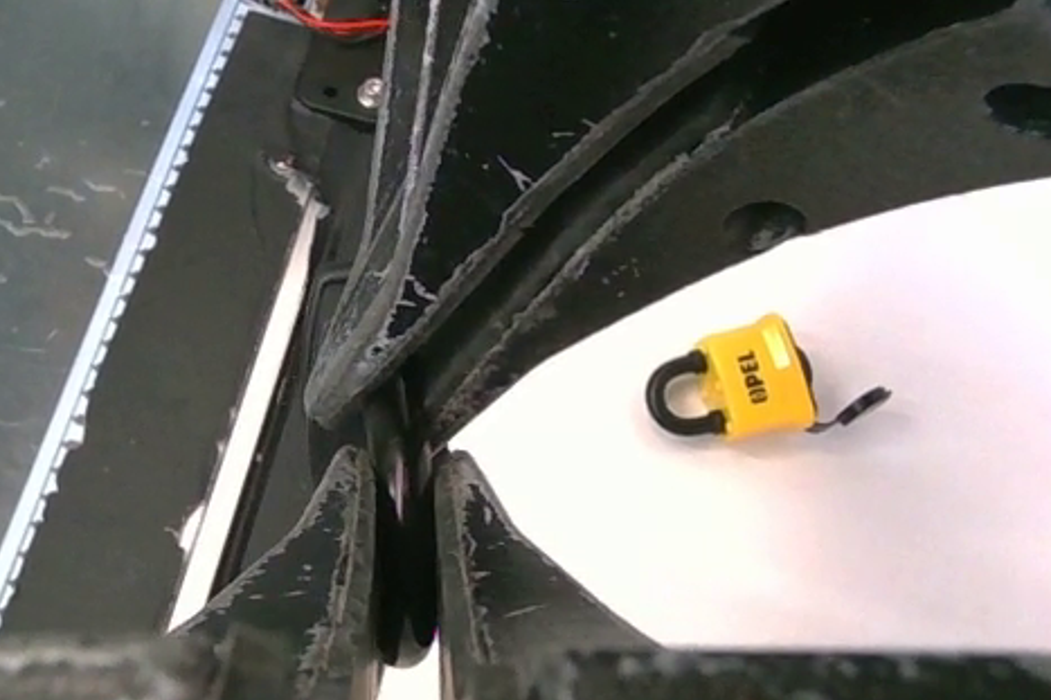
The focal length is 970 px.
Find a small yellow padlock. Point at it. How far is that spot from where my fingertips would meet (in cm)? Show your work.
Where the fingertips would meet: at (408, 469), depth ≈ 14.9 cm
Small yellow padlock: at (746, 363), depth ≈ 39.6 cm
Ahead = object depth - fingertip depth = 39.6 - 14.9 = 24.7 cm
Right of the fingertips ≈ 13.7 cm
Down from the fingertips ≈ -1.3 cm
Straight-line distance = sqrt(ahead^2 + right^2 + down^2) = sqrt(24.7^2 + 13.7^2 + (-1.3)^2) = 28.3 cm
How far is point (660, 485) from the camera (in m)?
0.400
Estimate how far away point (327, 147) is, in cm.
43.7
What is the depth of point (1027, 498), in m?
0.415
